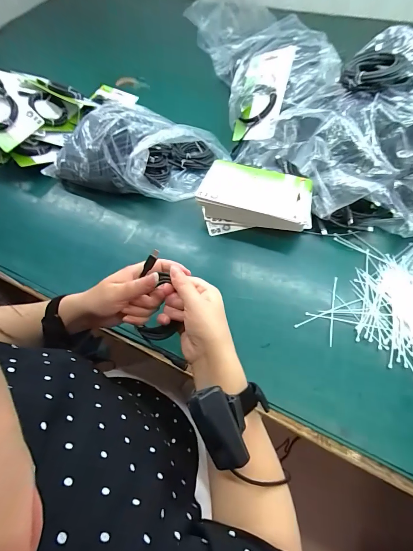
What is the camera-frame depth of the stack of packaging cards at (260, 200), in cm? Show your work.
Edge pixels: (195, 191), (311, 216)
Real size across the line of sight ≈ 21.4 cm
Apparent size = √((311 - 195)² + (216 - 191)²) = 119 px
Focal length ≈ 290 px
Depth = focal length × real size / apparent size = 290 × 21.4 / 119 = 52.2 cm
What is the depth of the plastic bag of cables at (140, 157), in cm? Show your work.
Edge pixels: (84, 117), (229, 159)
Real size across the line of sight ≈ 29.5 cm
Apparent size = √((229 - 84)² + (159 - 117)²) = 151 px
Depth = focal length × real size / apparent size = 290 × 29.5 / 151 = 56.7 cm
